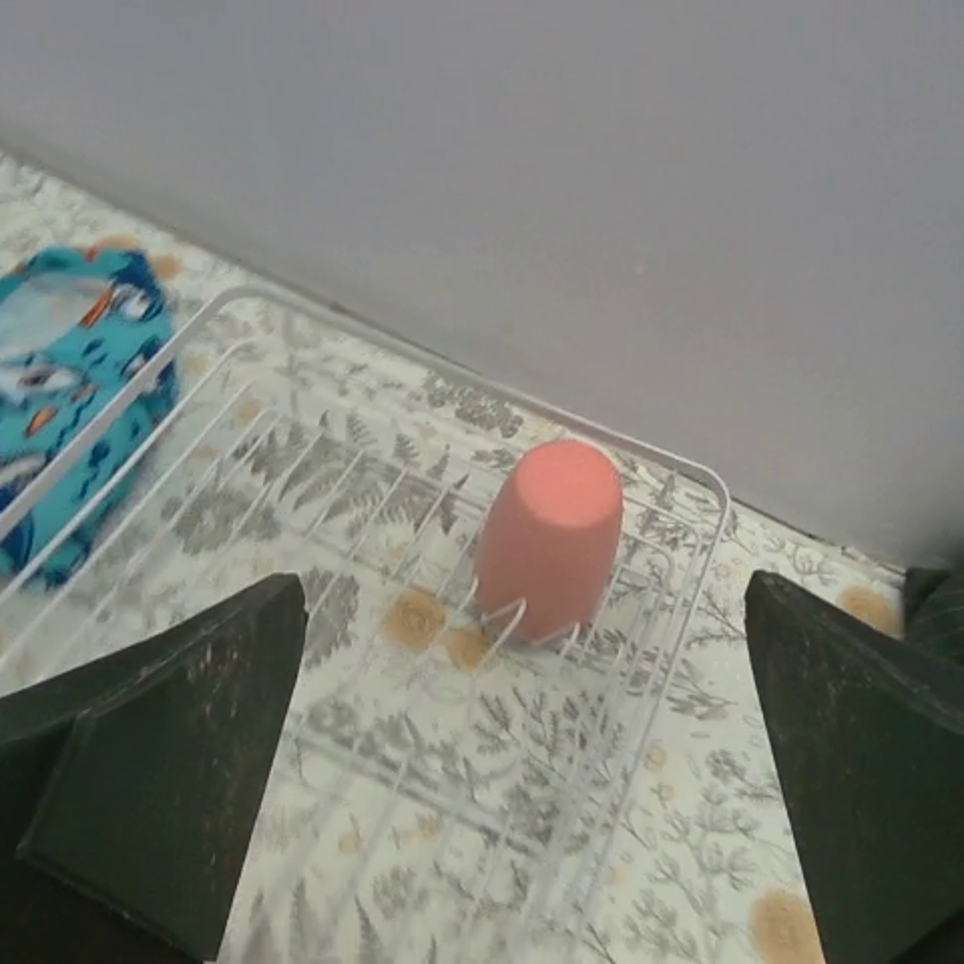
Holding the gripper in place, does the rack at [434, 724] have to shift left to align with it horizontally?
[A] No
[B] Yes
A
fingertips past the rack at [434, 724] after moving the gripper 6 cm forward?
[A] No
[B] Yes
A
